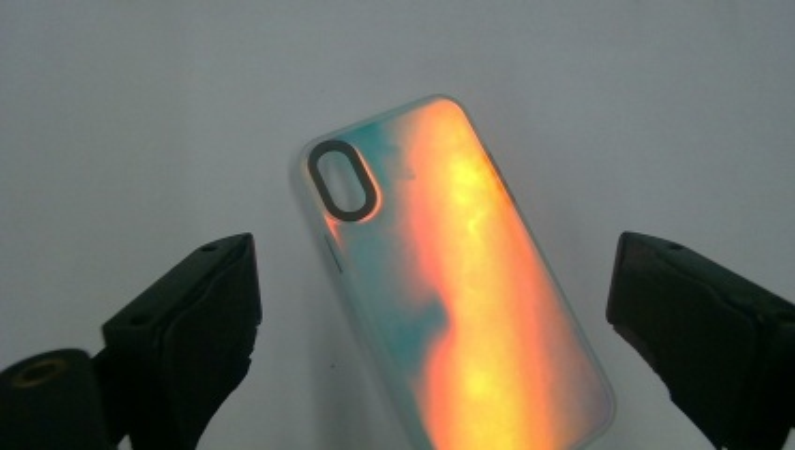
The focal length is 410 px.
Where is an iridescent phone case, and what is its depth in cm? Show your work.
Position in the image: (450, 272)
Edges: (364, 335), (537, 248)
Apparent span = √((537 − 364)² + (335 − 248)²) = 194 px
Actual span ≈ 7.9 cm
Distance from the camera = focal length × actual span ÷ apparent span = 410 × 7.9 ÷ 194 = 16.7 cm
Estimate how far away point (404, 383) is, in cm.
15.0
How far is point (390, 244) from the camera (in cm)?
16.0
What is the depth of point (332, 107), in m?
0.169
